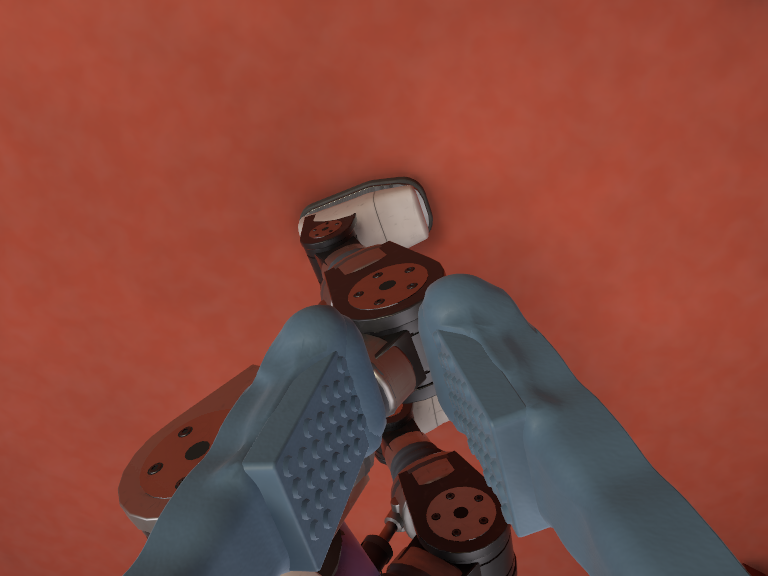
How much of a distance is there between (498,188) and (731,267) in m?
0.386

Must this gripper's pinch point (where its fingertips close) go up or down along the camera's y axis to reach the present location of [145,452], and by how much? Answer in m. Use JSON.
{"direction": "down", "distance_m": 0.131}

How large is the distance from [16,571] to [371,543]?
42.14 inches

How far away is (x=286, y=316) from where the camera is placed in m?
1.194

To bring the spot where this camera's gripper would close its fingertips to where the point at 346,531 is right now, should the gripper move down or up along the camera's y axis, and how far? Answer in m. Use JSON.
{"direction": "down", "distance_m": 0.226}

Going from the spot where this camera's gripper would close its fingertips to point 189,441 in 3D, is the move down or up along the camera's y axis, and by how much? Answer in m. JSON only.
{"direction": "down", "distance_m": 0.119}

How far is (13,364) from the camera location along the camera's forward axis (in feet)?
4.222

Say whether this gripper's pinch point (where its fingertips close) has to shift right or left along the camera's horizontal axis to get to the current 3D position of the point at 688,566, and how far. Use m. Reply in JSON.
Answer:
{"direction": "right", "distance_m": 0.026}

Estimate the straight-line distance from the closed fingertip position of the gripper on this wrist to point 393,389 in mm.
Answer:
551

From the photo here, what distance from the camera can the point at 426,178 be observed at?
3.463 ft

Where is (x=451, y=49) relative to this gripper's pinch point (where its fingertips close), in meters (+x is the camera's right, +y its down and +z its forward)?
(0.088, -0.337, 0.826)

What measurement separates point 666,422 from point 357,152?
72.3cm

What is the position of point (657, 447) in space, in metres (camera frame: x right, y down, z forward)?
(0.494, 0.288, 1.278)

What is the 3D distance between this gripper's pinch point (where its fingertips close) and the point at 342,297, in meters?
0.630

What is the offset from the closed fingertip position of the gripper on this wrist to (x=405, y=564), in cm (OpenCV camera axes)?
(2.3, 32.9, 74.1)

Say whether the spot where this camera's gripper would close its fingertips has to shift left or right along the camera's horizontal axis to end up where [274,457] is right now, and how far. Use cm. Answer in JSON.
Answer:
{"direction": "left", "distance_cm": 1.9}

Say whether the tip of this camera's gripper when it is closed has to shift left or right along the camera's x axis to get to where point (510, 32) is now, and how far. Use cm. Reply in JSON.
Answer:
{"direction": "right", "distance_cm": 16.6}

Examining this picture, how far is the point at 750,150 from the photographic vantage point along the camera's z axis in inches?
39.42

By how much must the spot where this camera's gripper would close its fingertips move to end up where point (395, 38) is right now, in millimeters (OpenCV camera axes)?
(12, -351, 824)

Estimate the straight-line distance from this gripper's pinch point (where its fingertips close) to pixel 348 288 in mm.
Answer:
643
